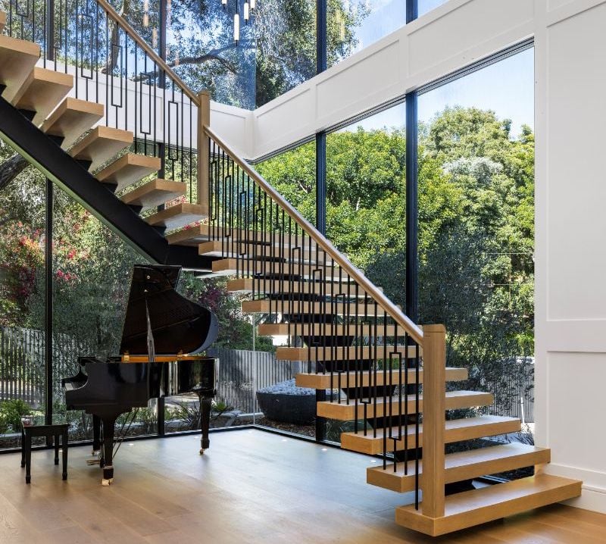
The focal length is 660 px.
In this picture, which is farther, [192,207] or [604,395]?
[192,207]

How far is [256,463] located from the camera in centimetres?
595

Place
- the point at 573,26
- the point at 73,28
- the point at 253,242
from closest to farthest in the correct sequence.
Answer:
the point at 573,26, the point at 253,242, the point at 73,28

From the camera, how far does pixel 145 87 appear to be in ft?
24.5

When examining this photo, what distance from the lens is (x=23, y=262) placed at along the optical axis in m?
6.59

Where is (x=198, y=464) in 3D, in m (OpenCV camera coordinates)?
(-0.95, 1.74, 5.91)

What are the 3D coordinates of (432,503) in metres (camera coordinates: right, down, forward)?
(0.73, 1.30, 3.68)

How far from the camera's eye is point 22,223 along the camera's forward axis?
6.64m

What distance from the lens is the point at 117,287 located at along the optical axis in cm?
707

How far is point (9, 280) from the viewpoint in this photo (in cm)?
649

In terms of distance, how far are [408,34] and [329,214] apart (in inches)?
78.4

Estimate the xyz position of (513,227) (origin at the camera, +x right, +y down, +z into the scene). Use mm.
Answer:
(1639, -344, 5094)

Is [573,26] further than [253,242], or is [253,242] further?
[253,242]

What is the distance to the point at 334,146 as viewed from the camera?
6.98 metres

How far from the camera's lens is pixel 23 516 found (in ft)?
14.0

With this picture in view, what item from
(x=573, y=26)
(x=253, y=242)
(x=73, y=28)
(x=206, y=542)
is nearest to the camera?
(x=206, y=542)

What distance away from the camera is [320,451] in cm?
651

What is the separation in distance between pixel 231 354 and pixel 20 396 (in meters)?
2.34

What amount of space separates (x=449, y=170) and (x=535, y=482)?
2594 mm

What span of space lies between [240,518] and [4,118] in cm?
373

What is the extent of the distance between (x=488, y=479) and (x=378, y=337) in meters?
1.56

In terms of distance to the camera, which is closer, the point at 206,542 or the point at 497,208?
the point at 206,542

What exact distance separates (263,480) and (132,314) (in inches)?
74.0
